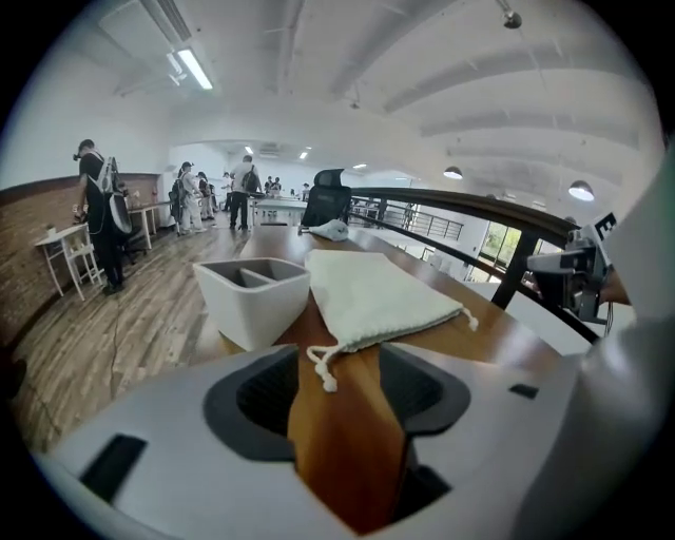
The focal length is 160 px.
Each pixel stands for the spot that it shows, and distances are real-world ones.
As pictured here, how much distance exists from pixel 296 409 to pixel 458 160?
6.758 meters

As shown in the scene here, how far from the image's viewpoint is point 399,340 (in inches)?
7.64

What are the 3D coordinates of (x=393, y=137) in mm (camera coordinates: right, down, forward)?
(1552, -3618, 3503)

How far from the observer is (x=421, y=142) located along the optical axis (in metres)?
3.674

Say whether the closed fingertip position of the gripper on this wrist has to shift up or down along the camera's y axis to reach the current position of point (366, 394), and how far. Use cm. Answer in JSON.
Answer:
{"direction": "down", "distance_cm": 6.8}

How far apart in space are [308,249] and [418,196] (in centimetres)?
59.0

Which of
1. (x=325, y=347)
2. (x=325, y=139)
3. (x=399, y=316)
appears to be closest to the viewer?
(x=325, y=347)

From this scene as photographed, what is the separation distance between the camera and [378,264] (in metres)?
0.401

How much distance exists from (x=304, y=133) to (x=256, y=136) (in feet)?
3.552

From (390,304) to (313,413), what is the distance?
18.6 centimetres

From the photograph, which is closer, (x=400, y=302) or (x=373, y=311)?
(x=373, y=311)

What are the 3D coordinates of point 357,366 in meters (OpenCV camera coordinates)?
(0.021, 0.107, 0.155)

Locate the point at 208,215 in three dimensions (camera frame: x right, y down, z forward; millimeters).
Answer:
(-3883, -1586, 3851)

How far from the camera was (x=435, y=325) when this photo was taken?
0.227m

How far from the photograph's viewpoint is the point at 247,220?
3429 mm

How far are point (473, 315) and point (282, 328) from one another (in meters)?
0.353

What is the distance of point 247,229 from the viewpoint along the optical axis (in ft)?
11.122

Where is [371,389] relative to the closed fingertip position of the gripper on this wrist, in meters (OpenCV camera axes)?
(0.026, 0.066, 0.022)

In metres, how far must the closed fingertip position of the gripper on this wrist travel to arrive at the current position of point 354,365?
0.071

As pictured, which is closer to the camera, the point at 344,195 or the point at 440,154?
the point at 344,195

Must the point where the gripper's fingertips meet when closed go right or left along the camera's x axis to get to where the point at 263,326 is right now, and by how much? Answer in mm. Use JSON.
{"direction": "left", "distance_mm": 81}

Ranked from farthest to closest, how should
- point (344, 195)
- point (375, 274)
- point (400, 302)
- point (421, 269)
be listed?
1. point (344, 195)
2. point (421, 269)
3. point (375, 274)
4. point (400, 302)

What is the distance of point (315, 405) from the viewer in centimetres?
11.2

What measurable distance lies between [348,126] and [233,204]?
10.983ft

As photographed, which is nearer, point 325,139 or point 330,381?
point 330,381

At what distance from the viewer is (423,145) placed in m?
3.715

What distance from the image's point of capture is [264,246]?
0.461 metres
